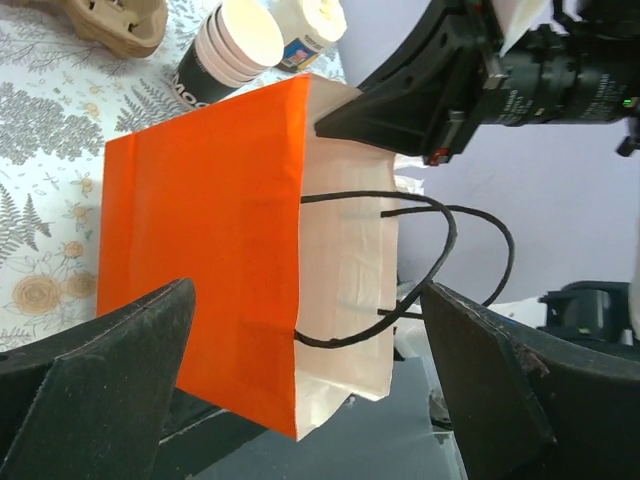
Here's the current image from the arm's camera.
Question: For someone facing the lens head-on, which arm, left or right, would have to reach across their body to touch the orange paper bag near [203, 189]?
A) right B) left
Answer: B

Question: Would at least one of these be false in the camera view: 'the brown pulp cup carrier is right of the gripper', 'the gripper is left of the brown pulp cup carrier'?
A) no B) yes
Answer: B

